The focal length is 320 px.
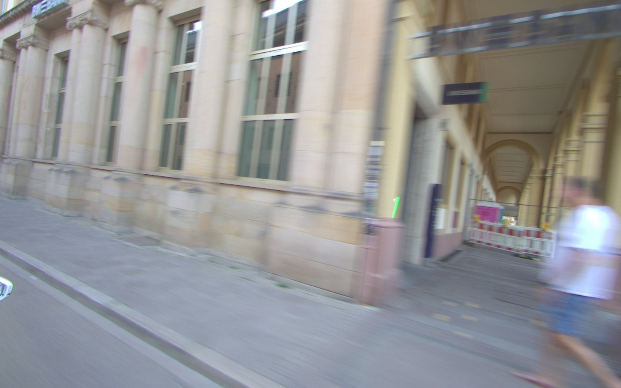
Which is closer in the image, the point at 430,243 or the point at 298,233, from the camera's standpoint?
the point at 298,233

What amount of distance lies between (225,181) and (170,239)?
5.43 feet

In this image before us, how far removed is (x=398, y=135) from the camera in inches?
184

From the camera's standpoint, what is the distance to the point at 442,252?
10.1 meters

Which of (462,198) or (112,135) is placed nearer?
(112,135)

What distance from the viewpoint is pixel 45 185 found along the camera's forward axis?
11216 millimetres

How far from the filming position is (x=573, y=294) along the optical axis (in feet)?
8.46

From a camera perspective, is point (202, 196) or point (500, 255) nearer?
point (202, 196)

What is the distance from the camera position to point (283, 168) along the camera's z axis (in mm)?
21786

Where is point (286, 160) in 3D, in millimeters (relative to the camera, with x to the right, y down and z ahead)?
(-1736, -2758, 21726)

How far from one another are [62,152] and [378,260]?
34.6 feet

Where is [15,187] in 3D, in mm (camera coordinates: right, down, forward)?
(-10911, -536, 11748)

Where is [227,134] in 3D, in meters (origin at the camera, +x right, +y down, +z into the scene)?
(-1.79, -1.40, 6.78)

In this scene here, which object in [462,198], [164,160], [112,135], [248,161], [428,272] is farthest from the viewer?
[462,198]

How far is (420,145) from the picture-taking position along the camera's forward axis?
7.58m

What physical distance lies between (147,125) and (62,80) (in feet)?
22.5

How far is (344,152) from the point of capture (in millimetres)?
4665

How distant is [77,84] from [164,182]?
493 cm

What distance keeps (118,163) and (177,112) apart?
1939mm

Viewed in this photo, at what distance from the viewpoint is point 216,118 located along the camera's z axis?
6.60 metres

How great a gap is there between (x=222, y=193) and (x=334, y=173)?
9.49 feet

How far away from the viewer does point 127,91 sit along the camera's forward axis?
26.4 feet

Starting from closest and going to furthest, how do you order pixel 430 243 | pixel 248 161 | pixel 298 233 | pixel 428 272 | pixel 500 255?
pixel 298 233, pixel 248 161, pixel 428 272, pixel 430 243, pixel 500 255
